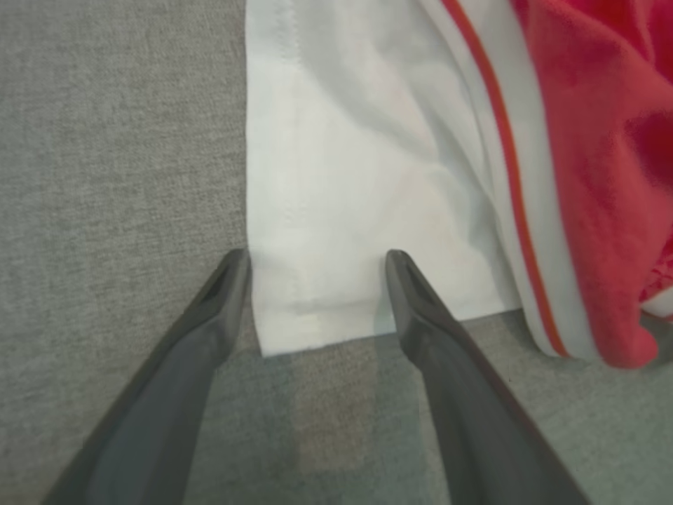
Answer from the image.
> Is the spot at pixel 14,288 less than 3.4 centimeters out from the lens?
no
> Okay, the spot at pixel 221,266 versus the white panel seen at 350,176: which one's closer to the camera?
the spot at pixel 221,266
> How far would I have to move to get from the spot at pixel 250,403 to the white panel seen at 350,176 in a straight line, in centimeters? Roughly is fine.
approximately 7 centimeters
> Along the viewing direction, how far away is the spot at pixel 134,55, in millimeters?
approximately 101 millimeters
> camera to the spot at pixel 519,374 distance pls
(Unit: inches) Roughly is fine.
approximately 4 inches
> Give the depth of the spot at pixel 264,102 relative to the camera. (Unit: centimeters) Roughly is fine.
approximately 11 centimeters
